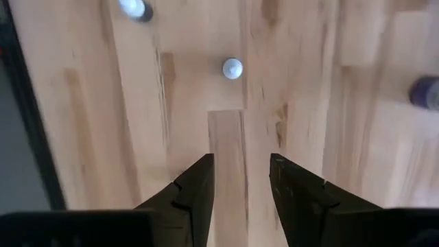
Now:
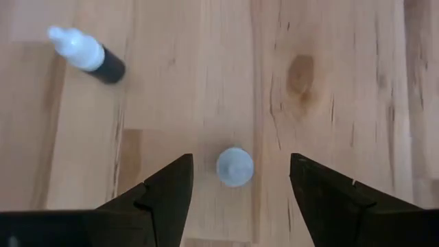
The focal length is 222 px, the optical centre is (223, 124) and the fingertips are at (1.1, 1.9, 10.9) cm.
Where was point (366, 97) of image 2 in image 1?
[311, 16]
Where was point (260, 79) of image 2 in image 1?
[244, 11]
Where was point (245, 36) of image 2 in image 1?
out of view
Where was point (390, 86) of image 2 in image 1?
[326, 8]
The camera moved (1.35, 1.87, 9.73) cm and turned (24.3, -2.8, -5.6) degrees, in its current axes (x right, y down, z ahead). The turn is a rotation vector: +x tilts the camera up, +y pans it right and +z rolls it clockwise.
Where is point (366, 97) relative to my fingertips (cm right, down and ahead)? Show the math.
Match in image 1: (311, 16)
Lens distortion: small
Corrected for the turn = (311, 16) rotated by (-24.3, 2.8, 5.6) degrees = (320, 125)
Shift in x = 320 - 366 = -46 px
Pixels from centre = 320 - 223 = 97 px
Depth = (focal length * move right - pixels from centre * move ahead) / shift = (222 * 1.35 - 97 * 9.73) / (-46) = (299.7 - 943.81) / (-46) = -644.11 / (-46) = 14.0 cm
Right of the camera = (x - centre x) * depth / focal length = (366 - 223) * 14.0 / 222 = 9.0 cm
Down from the camera = (y - centre y) * depth / focal length = (97 - 124) * 14.0 / 222 = -1.7 cm
From the fingertips = (right, down, depth) - fingertips = (9.0, -1.7, 14.0) - (1.1, 1.9, 10.9) = (7.9, -3.6, 3.1) cm
If I closed now, would that point be between the fingertips? no
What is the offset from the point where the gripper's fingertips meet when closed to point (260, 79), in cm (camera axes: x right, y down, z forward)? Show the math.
Match in image 1: (244, 11)
Lens distortion: small
Corrected for the turn = (244, 11) rotated by (-24.3, 2.8, 5.6) degrees = (258, 116)
Shift in y = 116 - 79 = 37 px
Pixels from centre = 116 - 124 = -8 px
Depth = (focal length * move down - pixels from centre * move ahead) / shift = (222 * 1.87 - (-8) * 9.73) / 37 = (415.14 - (-77.84)) / 37 = 492.98 / 37 = 13.3 cm
Right of the camera = (x - centre x) * depth / focal length = (260 - 223) * 13.3 / 222 = 2.2 cm
Down from the camera = (y - centre y) * depth / focal length = (79 - 124) * 13.3 / 222 = -2.7 cm
From the fingertips = (right, down, depth) - fingertips = (2.2, -2.7, 13.3) - (1.1, 1.9, 10.9) = (1.1, -4.6, 2.4) cm
If I closed now, would that point be between the fingertips? no
